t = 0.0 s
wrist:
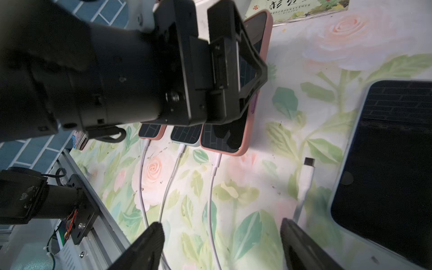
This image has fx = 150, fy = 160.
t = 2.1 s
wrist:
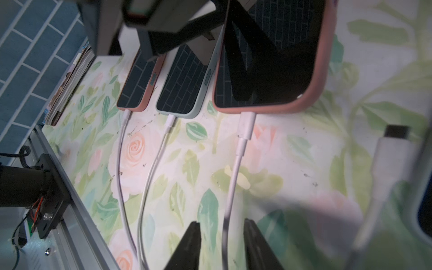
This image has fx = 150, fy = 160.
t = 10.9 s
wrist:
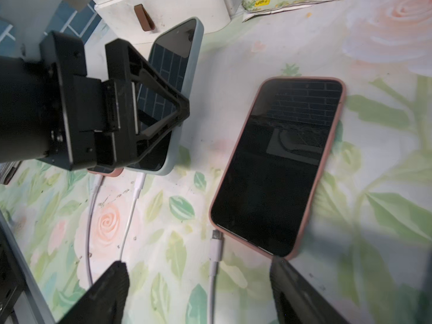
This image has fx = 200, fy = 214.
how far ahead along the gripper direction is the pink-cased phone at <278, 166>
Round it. The pink-cased phone at <278, 166> is 3 inches ahead.
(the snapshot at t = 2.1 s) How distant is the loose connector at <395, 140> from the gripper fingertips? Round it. Looks like 4 inches.
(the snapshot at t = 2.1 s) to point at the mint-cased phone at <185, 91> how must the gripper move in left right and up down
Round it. 2 inches left and 2 inches up in the end effector's frame.
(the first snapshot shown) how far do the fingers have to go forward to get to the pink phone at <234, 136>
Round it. About 3 inches along the axis.
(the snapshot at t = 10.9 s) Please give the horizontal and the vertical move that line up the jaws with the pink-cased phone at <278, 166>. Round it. I'd say 3 inches right and 0 inches up.
